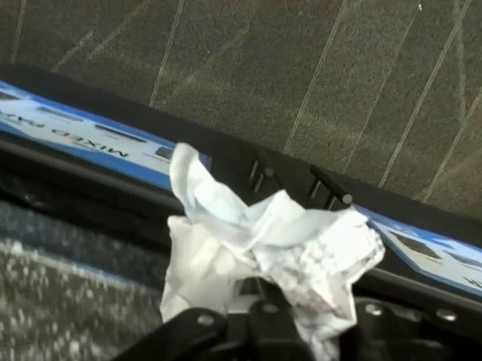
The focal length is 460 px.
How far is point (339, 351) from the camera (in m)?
0.132
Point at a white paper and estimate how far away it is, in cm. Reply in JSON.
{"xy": [310, 249], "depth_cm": 13.9}
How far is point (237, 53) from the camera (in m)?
0.950
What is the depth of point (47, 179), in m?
0.349
